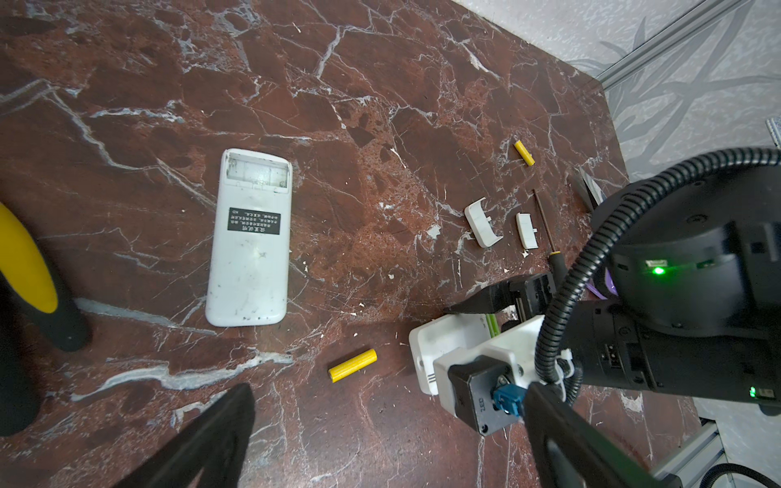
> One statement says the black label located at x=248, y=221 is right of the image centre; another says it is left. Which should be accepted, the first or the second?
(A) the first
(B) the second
B
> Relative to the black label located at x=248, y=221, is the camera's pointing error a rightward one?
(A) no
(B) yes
B
